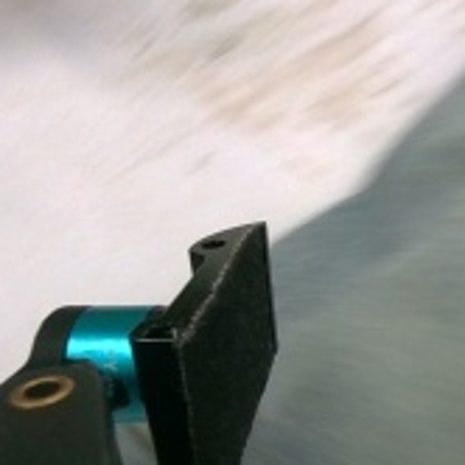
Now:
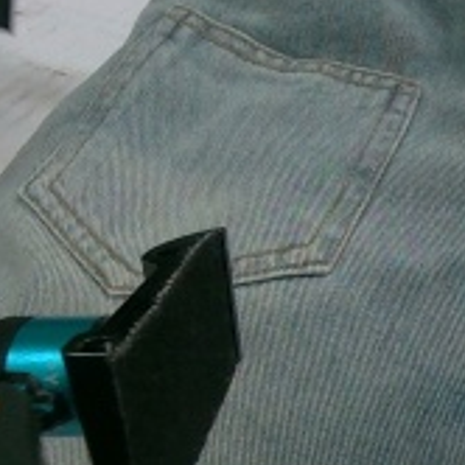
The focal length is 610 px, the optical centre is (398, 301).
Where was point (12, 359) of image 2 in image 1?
on the gripper
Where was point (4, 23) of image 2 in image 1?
out of view
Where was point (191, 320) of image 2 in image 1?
on the gripper
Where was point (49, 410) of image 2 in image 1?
on the gripper
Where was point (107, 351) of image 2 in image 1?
on the gripper
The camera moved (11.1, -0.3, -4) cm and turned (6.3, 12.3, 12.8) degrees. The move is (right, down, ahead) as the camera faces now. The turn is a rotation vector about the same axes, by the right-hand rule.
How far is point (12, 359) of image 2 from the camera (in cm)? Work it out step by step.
Match in image 1: it moves with the camera, so can't triangulate
Depth ~ 8.1 cm
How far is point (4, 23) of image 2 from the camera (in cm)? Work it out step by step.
Match in image 1: out of view, so can't triangulate
Depth ~ 22.7 cm
